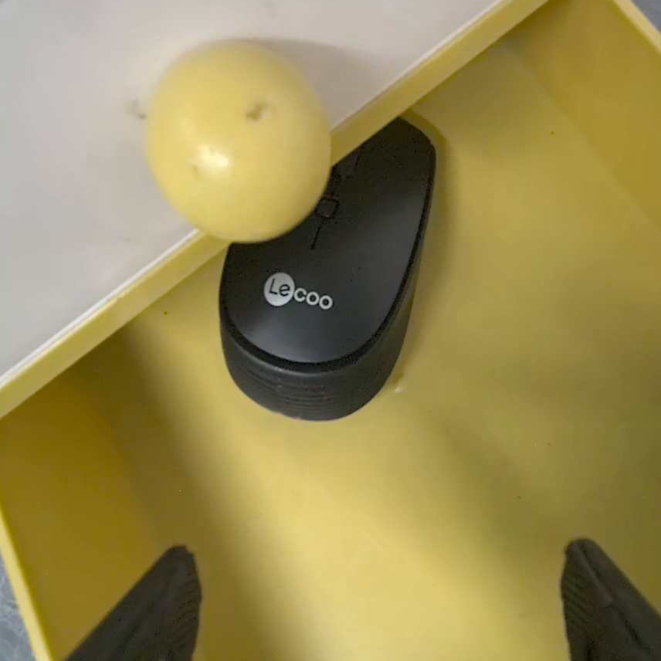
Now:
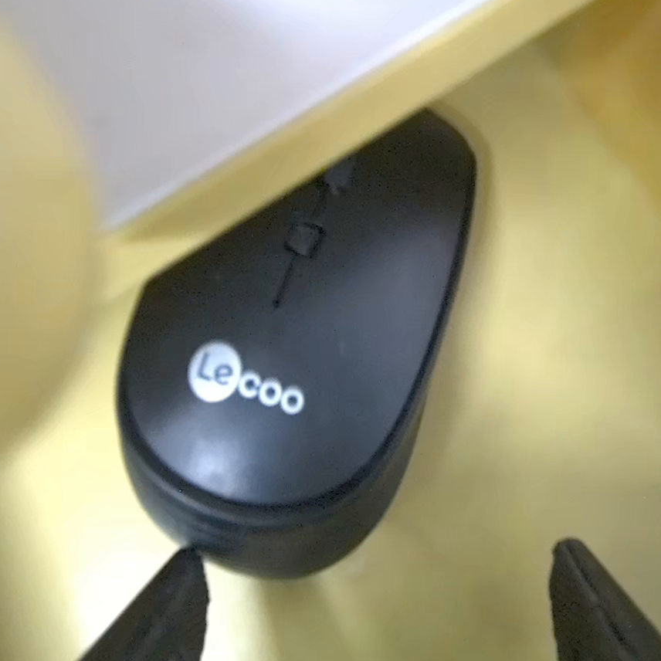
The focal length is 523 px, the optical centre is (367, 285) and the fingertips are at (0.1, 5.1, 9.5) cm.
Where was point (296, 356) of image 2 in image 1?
[326, 277]
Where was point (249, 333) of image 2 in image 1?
[298, 266]
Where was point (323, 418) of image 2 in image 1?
[344, 312]
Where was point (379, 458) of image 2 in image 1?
[380, 333]
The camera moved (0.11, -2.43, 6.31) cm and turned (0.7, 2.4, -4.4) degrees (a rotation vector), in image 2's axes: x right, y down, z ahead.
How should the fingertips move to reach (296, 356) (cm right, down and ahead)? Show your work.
Match in image 1: (326, 277)
Lens distortion: small, but non-square pixels can throw off triangulation
Depth ≈ 9.1 cm
Right of the camera = (x − centre x) × depth / focal length = (296 − 367) × 9.1 / 523 = -1.2 cm
Down from the camera = (y − centre y) × depth / focal length = (356 − 285) × 9.1 / 523 = 1.2 cm
Offset = (right, down, depth) − fingertips = (-1.2, 1.2, 9.1) − (0.1, 5.1, 9.5) = (-1.3, -3.9, -0.4) cm
Would closing now pinch that exact spot? no
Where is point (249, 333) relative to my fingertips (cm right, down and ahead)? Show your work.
Match in image 1: (298, 266)
Lens distortion: small, but non-square pixels can throw off triangulation
Depth ≈ 9.2 cm
Right of the camera = (x − centre x) × depth / focal length = (249 − 367) × 9.2 / 523 = -2.1 cm
Down from the camera = (y − centre y) × depth / focal length = (333 − 285) × 9.2 / 523 = 0.8 cm
Offset = (right, down, depth) − fingertips = (-2.1, 0.8, 9.2) − (0.1, 5.1, 9.5) = (-2.2, -4.3, -0.3) cm
Would closing now pinch that exact spot? no
